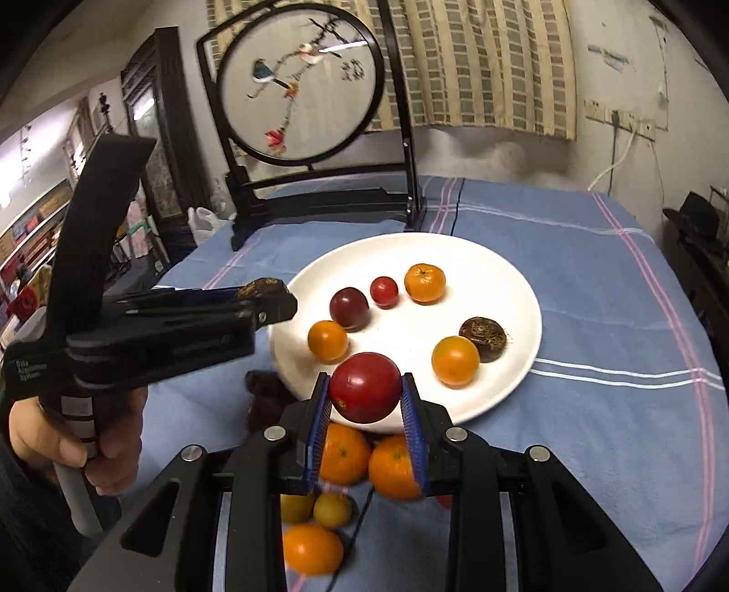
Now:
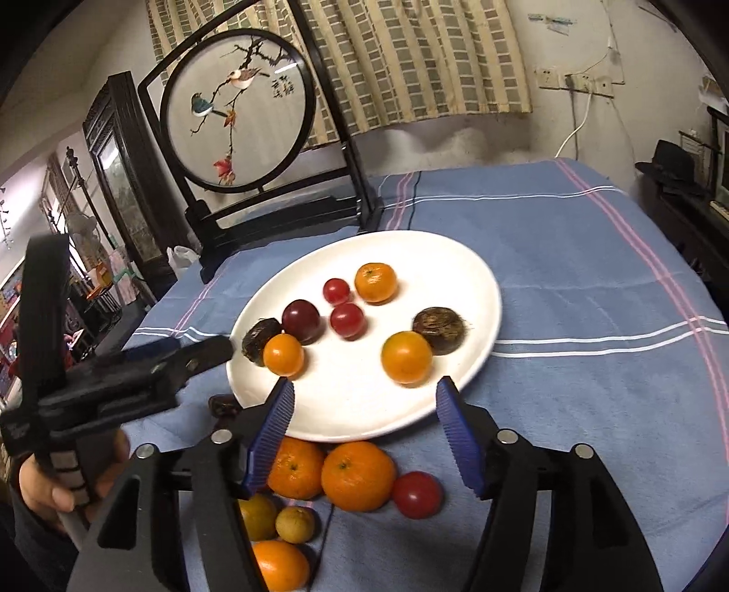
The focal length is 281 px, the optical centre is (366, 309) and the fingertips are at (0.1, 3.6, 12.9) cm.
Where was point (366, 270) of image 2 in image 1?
[419, 270]
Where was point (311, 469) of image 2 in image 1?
[360, 456]
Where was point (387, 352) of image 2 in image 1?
[440, 353]
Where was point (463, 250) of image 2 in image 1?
[509, 268]
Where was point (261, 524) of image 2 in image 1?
[297, 507]
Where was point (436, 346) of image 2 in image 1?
[482, 354]
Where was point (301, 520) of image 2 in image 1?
[340, 506]
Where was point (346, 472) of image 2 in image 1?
[400, 462]
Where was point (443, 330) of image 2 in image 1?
[490, 340]
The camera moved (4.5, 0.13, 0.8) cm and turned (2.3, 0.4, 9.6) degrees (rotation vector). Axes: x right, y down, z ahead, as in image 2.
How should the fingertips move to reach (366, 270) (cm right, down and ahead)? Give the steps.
In image 1: (419, 270)
Lens distortion: small
Without the rotation = (419, 270) rotated by (-2.3, -0.4, -9.6) degrees = (410, 273)
Disparity in x = 410 - 366 = 44 px
Pixels from centre = 410 - 366 = 44 px
Depth = (focal length · move right - pixels from centre · move ahead) / disparity = (281 · 4.5 - 44 · 0.8) / 44 = (1264.5 - 35.2) / 44 = 1229.3 / 44 = 27.9 cm
Right of the camera = (x - centre x) · depth / focal length = (366 - 366) · 27.9 / 281 = 0.0 cm
Down from the camera = (y - centre y) · depth / focal length = (270 - 309) · 27.9 / 281 = -3.9 cm
Offset = (right, down, depth) - fingertips = (0.0, -3.9, 27.9) - (0.1, 3.6, 12.9) = (-0.1, -7.5, 15.0) cm
Between the fingers? no
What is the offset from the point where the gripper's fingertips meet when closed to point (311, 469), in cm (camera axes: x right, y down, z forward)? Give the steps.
In image 1: (360, 456)
Lens distortion: too large to triangulate
Depth by eye ≈ 15.1 cm
Right of the camera ≈ -3.4 cm
Down from the camera ≈ 9.8 cm
Offset = (right, down, depth) - fingertips = (-3.4, 9.8, 15.1) - (0.1, 3.6, 12.9) = (-3.5, 6.2, 2.2) cm
Between the fingers? no
